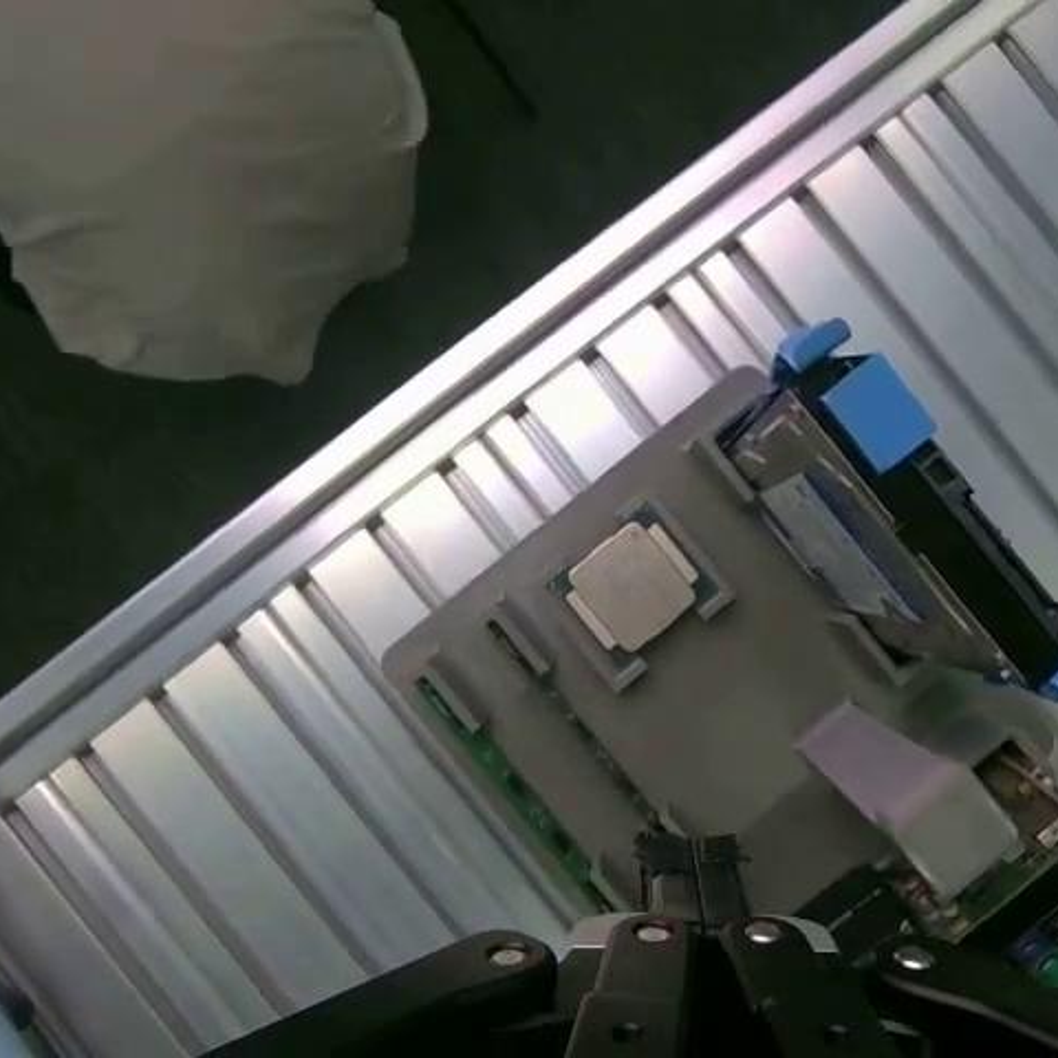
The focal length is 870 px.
**Question:** Shifting my gaze from the blue-tabbed caddy located at (913,494) to the ram located at (519,799) in this shot, do my eyes move right or left?
**Answer:** Left

**Question:** Were both items moved onto the same ray from the camera without changing their distances, which would be the occluder, the silver processor located at (644,585) or the blue-tabbed caddy located at (913,494)?
**Answer:** The blue-tabbed caddy

**Question:** To switch this shot from landscape to portrait, suppose you rotate it a quarter turn to the left, counterclockwise. Would the ram located at (519,799) then sit above or below the blue-tabbed caddy located at (913,494)?
**Answer:** Below

